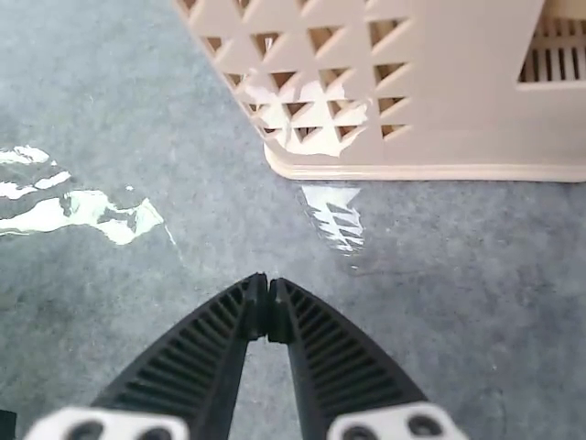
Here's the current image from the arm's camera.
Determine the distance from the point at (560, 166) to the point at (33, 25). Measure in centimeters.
33.9 cm
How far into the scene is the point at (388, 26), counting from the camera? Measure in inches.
4.2 in
